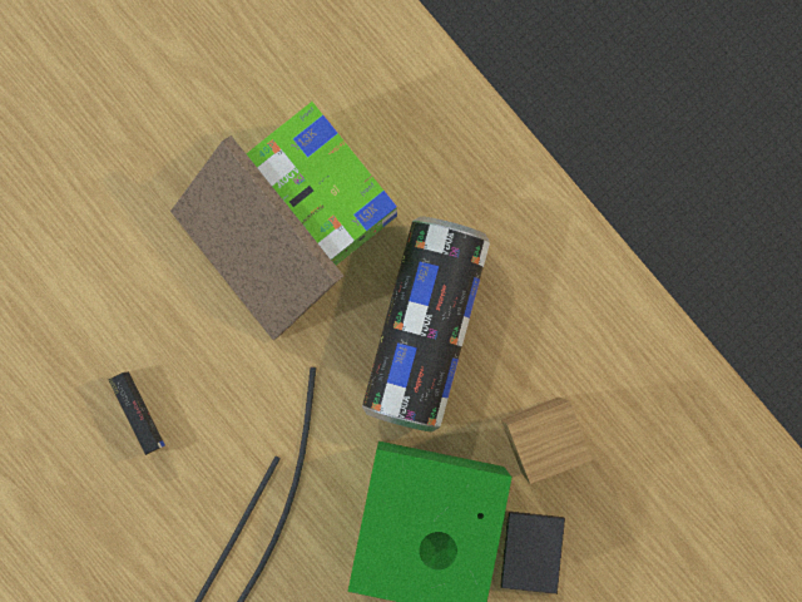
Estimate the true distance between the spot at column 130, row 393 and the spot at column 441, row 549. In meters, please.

approximately 0.228 m

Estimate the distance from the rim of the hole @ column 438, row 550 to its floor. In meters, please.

approximately 0.013 m

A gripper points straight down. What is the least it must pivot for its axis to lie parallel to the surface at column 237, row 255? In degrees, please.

approximately 37°

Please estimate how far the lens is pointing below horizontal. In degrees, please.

approximately 88°

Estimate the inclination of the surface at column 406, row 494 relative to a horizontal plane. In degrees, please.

approximately 0°

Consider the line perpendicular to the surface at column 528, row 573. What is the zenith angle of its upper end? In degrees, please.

approximately 0°

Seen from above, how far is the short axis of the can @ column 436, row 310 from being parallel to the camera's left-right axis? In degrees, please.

approximately 20°

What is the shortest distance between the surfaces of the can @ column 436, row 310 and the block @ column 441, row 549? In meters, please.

approximately 0.015 m

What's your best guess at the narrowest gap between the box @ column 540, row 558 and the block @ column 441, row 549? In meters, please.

approximately 0.008 m

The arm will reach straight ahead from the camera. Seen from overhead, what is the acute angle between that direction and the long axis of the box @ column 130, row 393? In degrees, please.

approximately 22°

